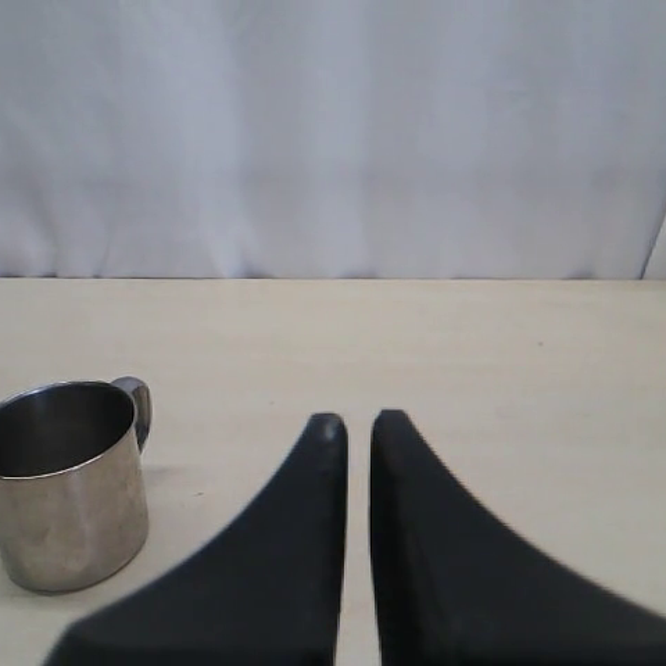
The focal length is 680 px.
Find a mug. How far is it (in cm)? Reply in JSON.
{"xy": [52, 454], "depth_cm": 40.2}
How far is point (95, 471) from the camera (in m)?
0.34
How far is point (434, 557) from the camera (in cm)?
7.1
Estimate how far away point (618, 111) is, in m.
0.65
